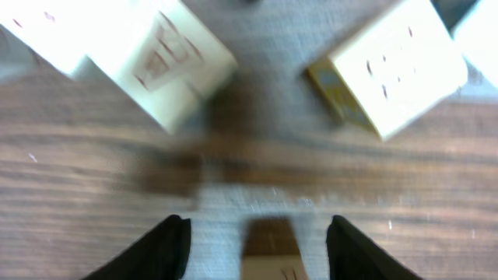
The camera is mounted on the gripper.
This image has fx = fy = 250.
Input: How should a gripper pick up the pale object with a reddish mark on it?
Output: Line the fingers up with two opposite sides of it and close them gently, taking care not to bump the things next to it.
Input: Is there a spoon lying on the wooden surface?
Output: No, there is no spoon to be seen on the surface.
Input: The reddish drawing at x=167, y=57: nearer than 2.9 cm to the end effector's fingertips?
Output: No
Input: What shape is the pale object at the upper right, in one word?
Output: Block
